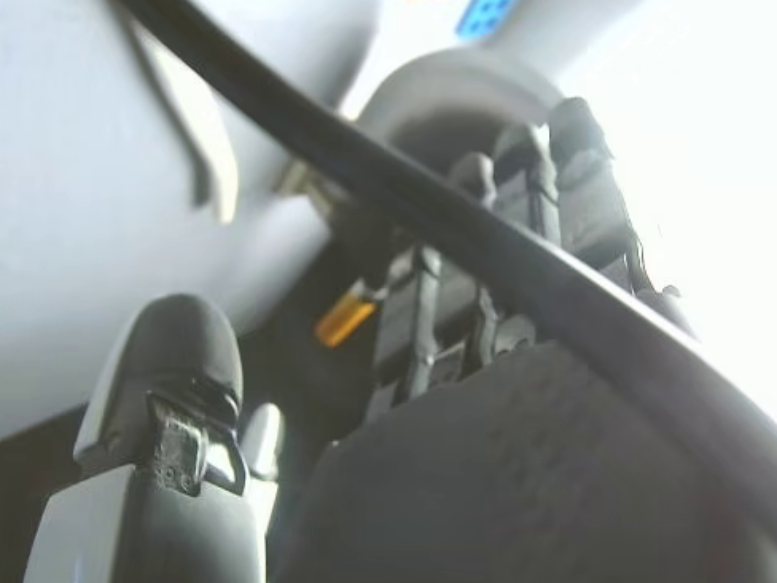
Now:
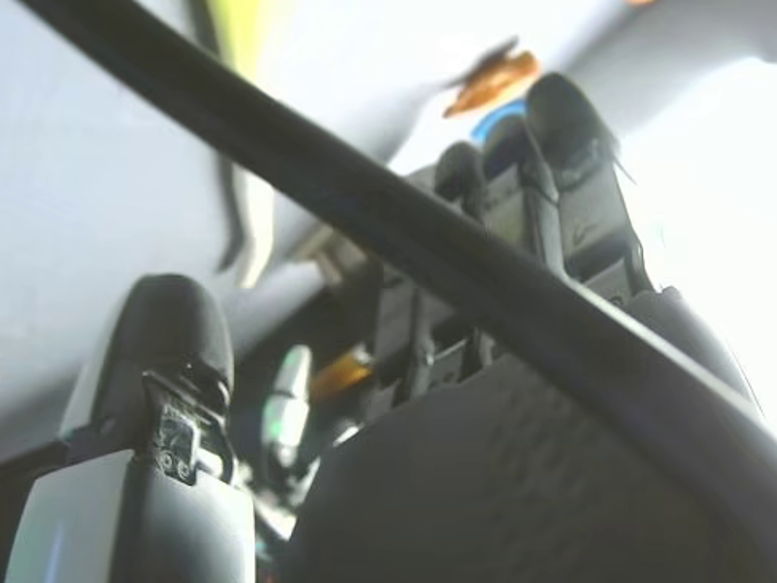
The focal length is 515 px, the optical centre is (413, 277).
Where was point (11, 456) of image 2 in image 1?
[49, 417]
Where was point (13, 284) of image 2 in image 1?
out of view
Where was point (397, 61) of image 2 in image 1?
out of view
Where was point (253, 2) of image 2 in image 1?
out of view
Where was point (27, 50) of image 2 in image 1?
out of view
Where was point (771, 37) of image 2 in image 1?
out of view
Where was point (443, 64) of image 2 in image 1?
out of view
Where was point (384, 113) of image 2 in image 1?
out of view
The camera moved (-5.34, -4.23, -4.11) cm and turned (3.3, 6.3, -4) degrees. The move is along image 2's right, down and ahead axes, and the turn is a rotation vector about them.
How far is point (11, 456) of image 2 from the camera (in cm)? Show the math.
In image 1: (49, 417)
Lens distortion: small
Corrected for the turn = (49, 417) rotated by (-3.3, -6.3, 4) degrees = (-62, 433)
Disparity in x = -62 - 11 = -73 px
Pixels from centre = -62 - 413 = -475 px
Depth = (focal length * move right - pixels from centre * move ahead) / disparity = (515 * (-5.34) - (-475) * (-4.11)) / (-73) = (-2750.1 - 1952.25) / (-73) = -4702.35 / (-73) = 64.4 cm
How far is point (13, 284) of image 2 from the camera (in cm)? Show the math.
In image 1: out of view, so can't triangulate
Estimated depth ≈ 29.4 cm
